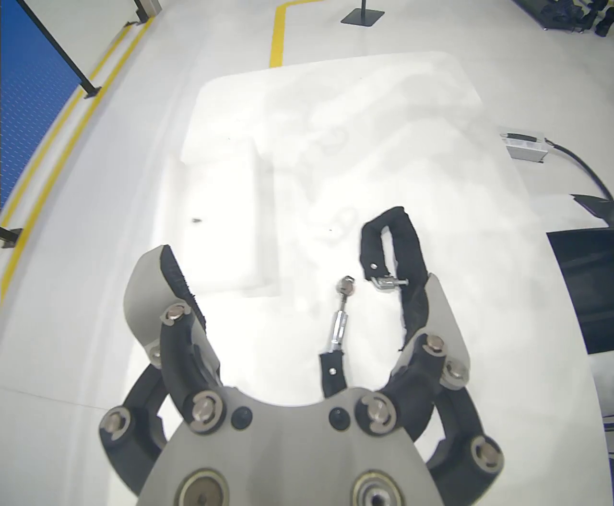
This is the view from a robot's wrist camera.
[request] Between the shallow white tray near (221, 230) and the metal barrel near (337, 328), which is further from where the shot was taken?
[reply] The shallow white tray
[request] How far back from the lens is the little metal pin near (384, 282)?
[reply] 296 mm
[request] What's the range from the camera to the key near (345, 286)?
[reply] 304 mm
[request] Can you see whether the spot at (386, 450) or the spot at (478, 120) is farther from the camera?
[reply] The spot at (478, 120)
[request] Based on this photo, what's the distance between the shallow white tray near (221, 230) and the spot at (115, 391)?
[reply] 1002 mm
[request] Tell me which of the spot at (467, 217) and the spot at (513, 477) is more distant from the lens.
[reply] The spot at (467, 217)
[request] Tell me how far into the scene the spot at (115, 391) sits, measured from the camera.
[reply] 885 mm
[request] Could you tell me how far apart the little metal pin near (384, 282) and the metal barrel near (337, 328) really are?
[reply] 84 mm
